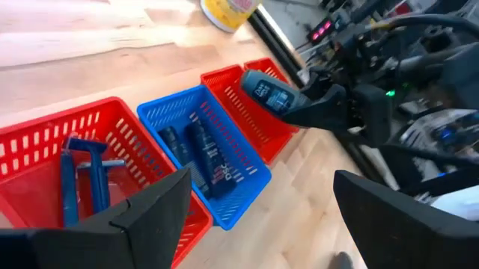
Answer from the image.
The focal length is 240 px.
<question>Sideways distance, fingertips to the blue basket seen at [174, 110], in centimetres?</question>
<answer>left by 9.5 centimeters</answer>
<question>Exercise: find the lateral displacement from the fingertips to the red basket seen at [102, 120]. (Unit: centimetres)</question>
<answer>left by 14.4 centimeters</answer>
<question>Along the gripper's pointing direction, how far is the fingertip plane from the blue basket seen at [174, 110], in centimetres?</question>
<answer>19.9 centimeters</answer>
